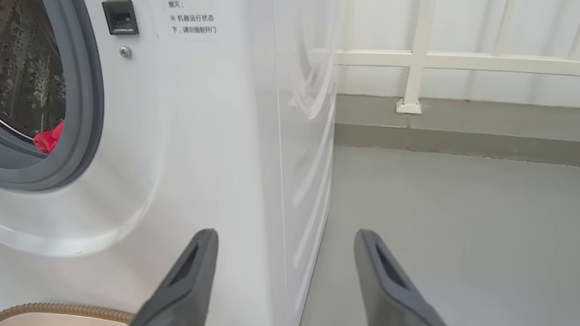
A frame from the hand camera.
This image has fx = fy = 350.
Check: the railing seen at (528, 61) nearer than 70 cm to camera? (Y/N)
N
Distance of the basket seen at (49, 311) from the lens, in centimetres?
approx. 39.1 cm
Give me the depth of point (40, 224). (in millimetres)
approx. 367 mm
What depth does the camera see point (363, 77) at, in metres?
approx. 1.043 m
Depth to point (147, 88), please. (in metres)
approx. 0.243 m
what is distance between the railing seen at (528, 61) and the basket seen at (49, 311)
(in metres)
approx. 1.095 m
